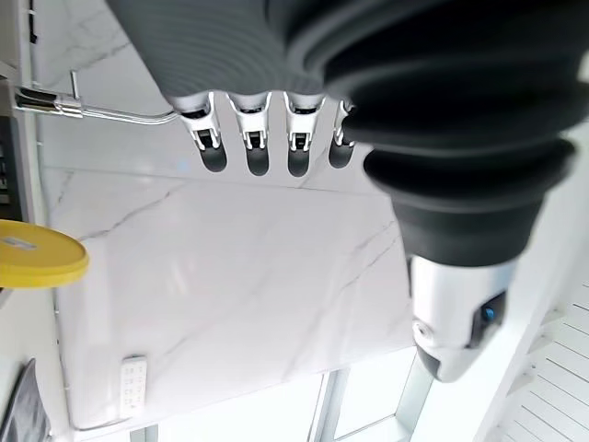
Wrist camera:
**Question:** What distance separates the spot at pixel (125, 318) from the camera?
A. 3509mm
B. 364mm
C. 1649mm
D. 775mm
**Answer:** D

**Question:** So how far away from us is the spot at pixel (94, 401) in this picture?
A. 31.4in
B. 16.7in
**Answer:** A

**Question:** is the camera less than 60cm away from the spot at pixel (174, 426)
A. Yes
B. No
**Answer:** B

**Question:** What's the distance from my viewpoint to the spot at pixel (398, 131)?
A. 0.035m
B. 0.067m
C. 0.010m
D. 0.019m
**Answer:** B

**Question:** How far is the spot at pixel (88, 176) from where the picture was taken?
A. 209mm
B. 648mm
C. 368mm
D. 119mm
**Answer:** B

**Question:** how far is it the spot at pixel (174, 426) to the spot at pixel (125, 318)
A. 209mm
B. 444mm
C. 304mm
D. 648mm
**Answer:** B

